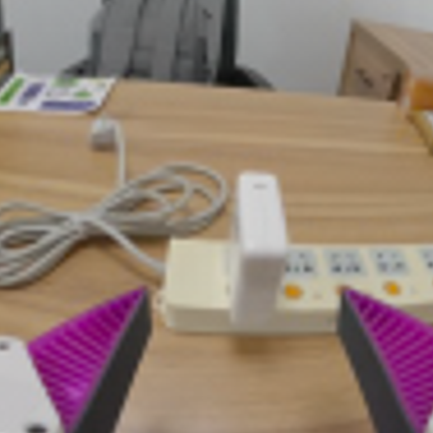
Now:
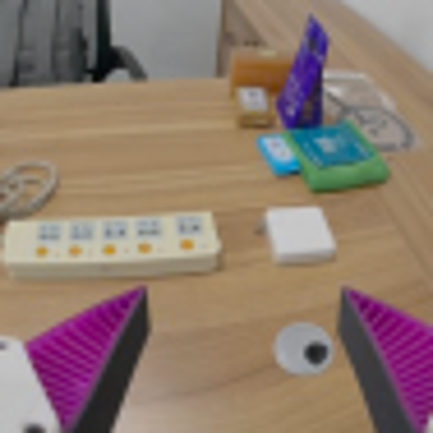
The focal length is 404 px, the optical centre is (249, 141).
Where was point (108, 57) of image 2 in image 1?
[230, 75]
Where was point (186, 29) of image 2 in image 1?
[299, 63]
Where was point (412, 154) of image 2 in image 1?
out of view
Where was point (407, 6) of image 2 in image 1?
out of view
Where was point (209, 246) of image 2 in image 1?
out of view
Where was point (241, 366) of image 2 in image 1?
out of view
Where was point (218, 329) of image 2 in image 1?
out of view
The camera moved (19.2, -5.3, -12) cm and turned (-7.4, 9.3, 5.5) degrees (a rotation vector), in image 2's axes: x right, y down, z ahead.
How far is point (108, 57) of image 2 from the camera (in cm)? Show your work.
In image 1: (230, 75)
Lens distortion: too large to triangulate
Depth by eye ≈ 126.3 cm
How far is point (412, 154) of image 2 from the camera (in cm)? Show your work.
In image 1: out of view, so can't triangulate
Depth by eye ≈ 72.7 cm
